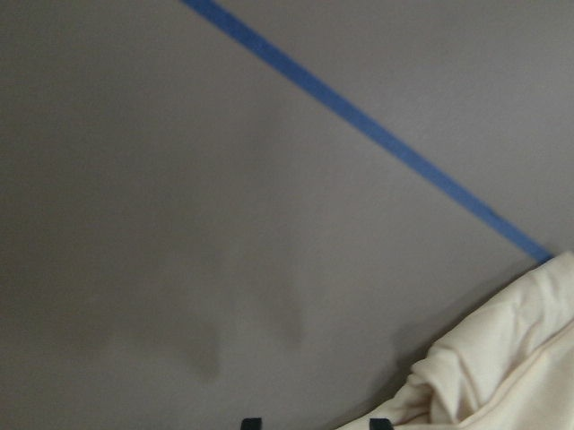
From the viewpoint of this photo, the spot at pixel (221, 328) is 18.6 centimetres away.
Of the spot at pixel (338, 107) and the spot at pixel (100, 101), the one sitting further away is the spot at pixel (338, 107).
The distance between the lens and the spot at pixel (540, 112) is 25.2 centimetres.
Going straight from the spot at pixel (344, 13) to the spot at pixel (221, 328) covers 16.6 centimetres.
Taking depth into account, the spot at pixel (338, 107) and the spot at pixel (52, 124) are 12.8 centimetres apart.
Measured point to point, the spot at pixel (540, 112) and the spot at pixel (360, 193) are 13.3 centimetres apart.
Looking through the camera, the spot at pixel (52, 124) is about 16.5 centimetres away.
